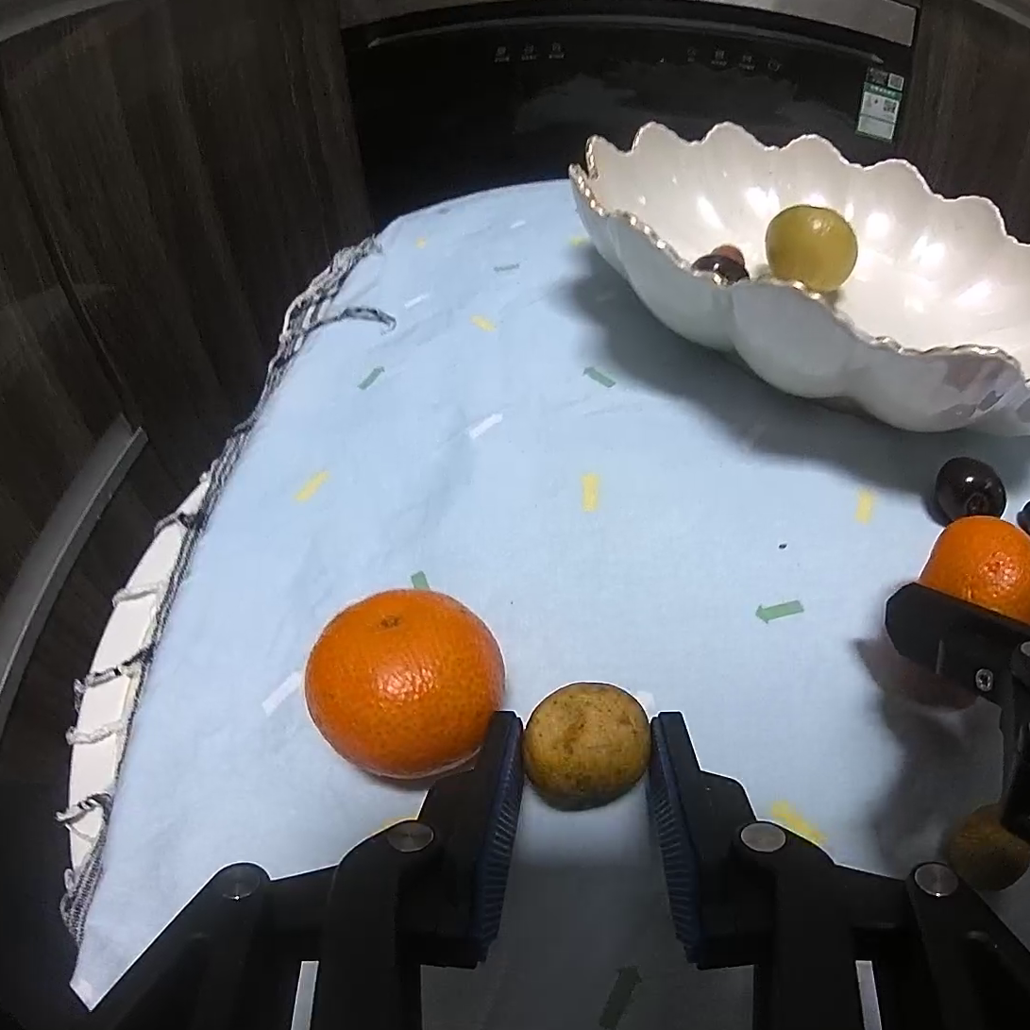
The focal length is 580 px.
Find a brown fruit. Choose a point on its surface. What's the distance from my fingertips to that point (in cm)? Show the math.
Where the fingertips would meet: pixel (583, 732), depth ≈ 13.1 cm
Brown fruit: pixel (586, 743), depth ≈ 10.3 cm
Forward = object depth - fingertip depth = 10.3 - 13.1 = -2.8 cm
Right of the fingertips ≈ 0.1 cm
Down from the fingertips ≈ -0.5 cm
Straight-line distance = √(forward² + right² + down²) = √((-2.8)² + 0.1² + (-0.5)²) = 2.8 cm
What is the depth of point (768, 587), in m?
0.161
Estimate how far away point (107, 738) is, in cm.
13.0
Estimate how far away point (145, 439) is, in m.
0.329
